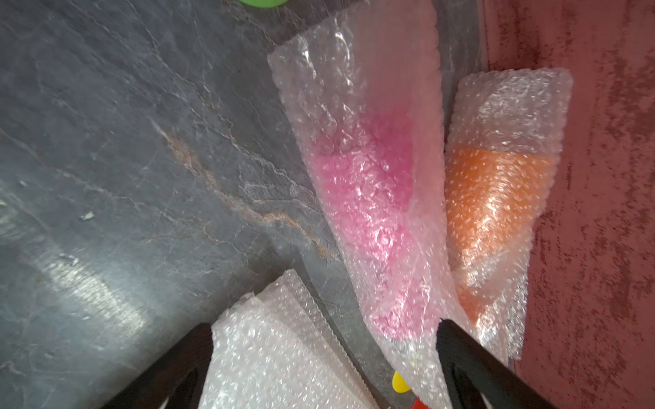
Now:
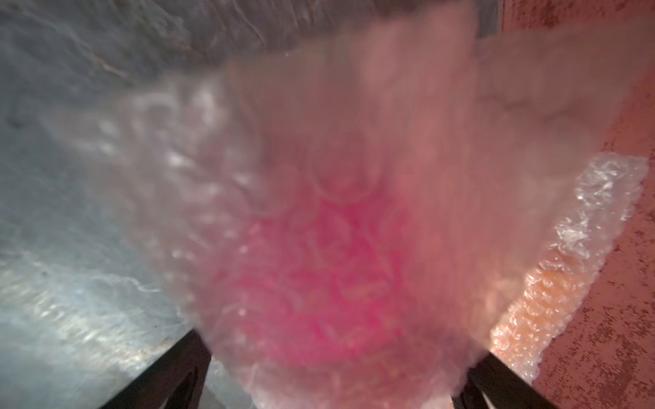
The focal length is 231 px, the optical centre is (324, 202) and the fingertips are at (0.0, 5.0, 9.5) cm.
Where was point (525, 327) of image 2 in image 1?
[511, 199]
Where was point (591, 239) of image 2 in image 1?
[543, 126]
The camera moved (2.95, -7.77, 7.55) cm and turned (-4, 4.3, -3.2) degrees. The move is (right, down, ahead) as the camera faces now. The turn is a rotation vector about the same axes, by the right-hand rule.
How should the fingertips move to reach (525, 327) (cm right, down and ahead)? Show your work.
Same point in image 1: (511, 199)
Lens distortion: small
Corrected for the turn = (511, 199) rotated by (4, -4.3, 3.2) degrees = (485, 193)
Disparity in y = 193 - 327 = -134 px
Pixels from centre = 193 - 202 = -9 px
Depth = (focal length · move down - pixels from centre · move ahead) / disparity = (231 · (-7.77) - (-9) · 7.55) / (-134) = (-1794.87 - (-67.95)) / (-134) = -1726.92 / (-134) = 12.9 cm
Right of the camera ≈ 11.3 cm
Down from the camera ≈ 6.6 cm
From the fingertips = (right, down, depth) - fingertips = (11.3, 6.6, 12.9) - (0.0, 5.0, 9.5) = (11.3, 1.6, 3.4) cm
Between the fingers? no
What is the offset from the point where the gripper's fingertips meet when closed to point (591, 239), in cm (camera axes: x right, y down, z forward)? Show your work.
Same point in image 1: (543, 126)
Lens distortion: small
Corrected for the turn = (543, 126) rotated by (4, -4.3, 3.2) degrees = (521, 125)
Disparity in y = 125 - 239 = -114 px
Pixels from centre = 125 - 202 = -77 px
Depth = (focal length · move down - pixels from centre · move ahead) / disparity = (231 · (-7.77) - (-77) · 7.55) / (-114) = (-1794.87 - (-581.35)) / (-114) = -1213.52 / (-114) = 10.6 cm
Right of the camera = (x - centre x) · depth / focal length = (591 - 324) · 10.6 / 231 = 12.3 cm
Down from the camera = (y - centre y) · depth / focal length = (239 - 202) · 10.6 / 231 = 1.7 cm
From the fingertips = (right, down, depth) - fingertips = (12.3, 1.7, 10.6) - (0.0, 5.0, 9.5) = (12.3, -3.3, 1.1) cm
Between the fingers? no
